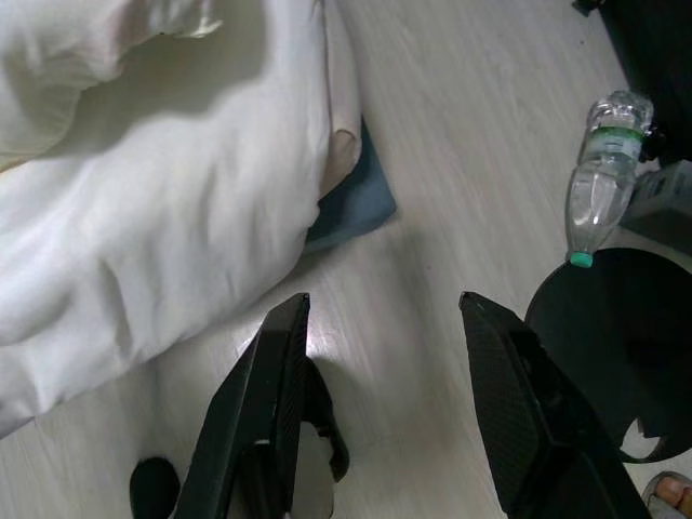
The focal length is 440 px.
need distance the pale wooden floor near column 454, row 140 to the blue-grey cloth near column 357, row 200
[A] 46.2 cm
[B] 25.8 cm
[C] 8.1 cm
[D] 14.4 cm
B
How far is the pale wooden floor near column 454, row 140 beyond the blue-grey cloth near column 357, row 200 as seen from the camera?
[A] 18.3 cm
[B] 29.4 cm
A
Straight-line distance, the rumpled cream quilt near column 152, row 194 to the surface at column 473, row 94?
[A] 35.7 cm
[B] 15.3 cm
[C] 23.4 cm
[D] 54.4 cm
D
In this picture, how far from the camera is the surface at column 473, row 94?
[A] 102.3 cm
[B] 63.0 cm
B
Calculate the distance from the surface at column 513, row 193 to the surface at column 671, row 483.
[A] 21.8 cm
[B] 46.7 cm
B
The surface at column 513, row 193 nearer to the lens than the rumpled cream quilt near column 152, row 194?
[A] Yes
[B] No
B
